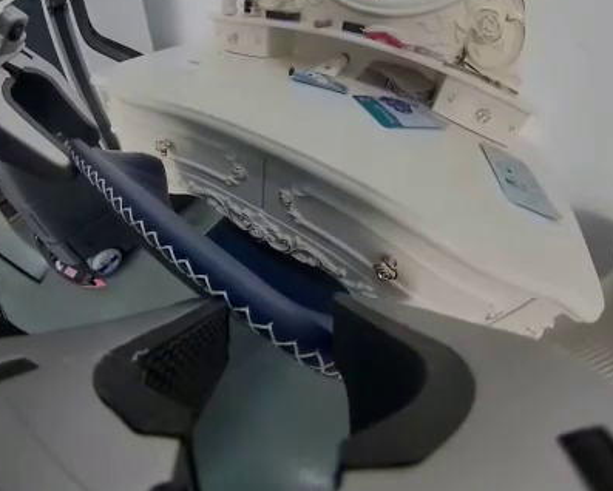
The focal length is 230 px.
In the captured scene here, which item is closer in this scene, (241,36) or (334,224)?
(334,224)

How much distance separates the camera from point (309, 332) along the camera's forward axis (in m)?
0.118

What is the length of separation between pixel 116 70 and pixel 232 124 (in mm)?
396

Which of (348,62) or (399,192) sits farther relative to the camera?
(348,62)

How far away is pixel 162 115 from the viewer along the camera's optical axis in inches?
11.42

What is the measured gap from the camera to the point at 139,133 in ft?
1.174

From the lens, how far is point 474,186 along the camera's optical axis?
26.8 cm

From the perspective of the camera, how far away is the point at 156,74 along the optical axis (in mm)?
313

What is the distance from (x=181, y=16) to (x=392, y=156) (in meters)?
0.852

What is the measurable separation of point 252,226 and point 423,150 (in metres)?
0.304

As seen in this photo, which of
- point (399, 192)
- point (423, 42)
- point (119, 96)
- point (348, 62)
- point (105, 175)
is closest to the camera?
point (105, 175)

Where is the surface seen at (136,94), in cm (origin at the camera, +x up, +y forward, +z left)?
(23.7, 27.0, 28.3)

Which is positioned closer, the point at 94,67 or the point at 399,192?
the point at 399,192

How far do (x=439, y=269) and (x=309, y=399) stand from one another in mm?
632

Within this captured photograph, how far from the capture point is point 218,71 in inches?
13.49

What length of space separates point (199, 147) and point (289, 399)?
729 millimetres

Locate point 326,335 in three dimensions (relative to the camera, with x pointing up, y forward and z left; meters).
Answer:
(-0.046, 0.122, -0.011)

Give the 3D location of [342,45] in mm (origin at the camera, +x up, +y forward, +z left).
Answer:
(456, 416, -98)

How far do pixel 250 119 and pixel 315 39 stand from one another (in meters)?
0.379

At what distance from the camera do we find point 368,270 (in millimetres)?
335

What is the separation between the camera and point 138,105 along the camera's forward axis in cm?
29.0

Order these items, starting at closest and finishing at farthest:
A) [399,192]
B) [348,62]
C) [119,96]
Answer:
[399,192], [119,96], [348,62]

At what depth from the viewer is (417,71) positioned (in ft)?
1.278
